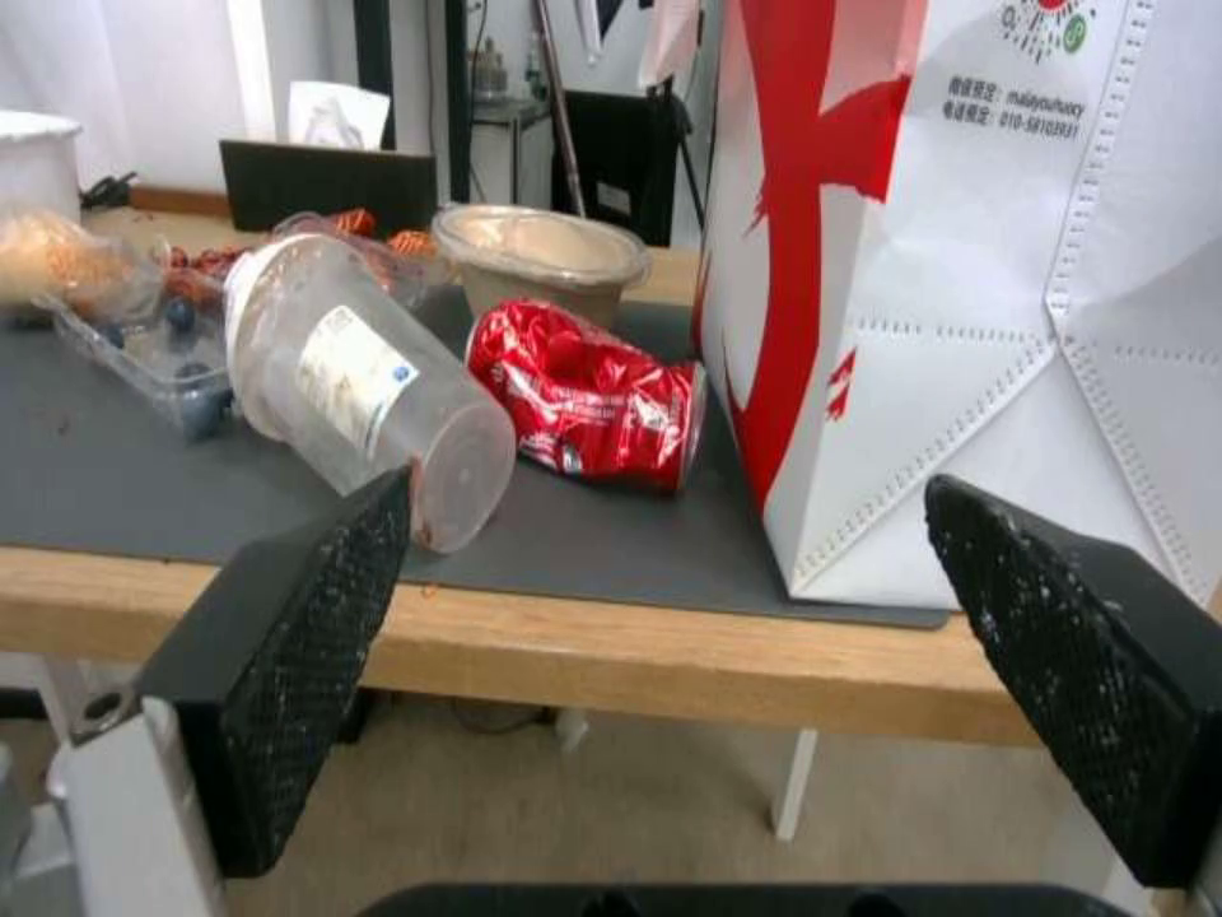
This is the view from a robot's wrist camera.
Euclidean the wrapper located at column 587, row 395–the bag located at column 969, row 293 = 181 mm
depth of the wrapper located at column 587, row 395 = 333 mm
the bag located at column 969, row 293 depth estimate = 228 mm
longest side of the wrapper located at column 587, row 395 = 137 mm
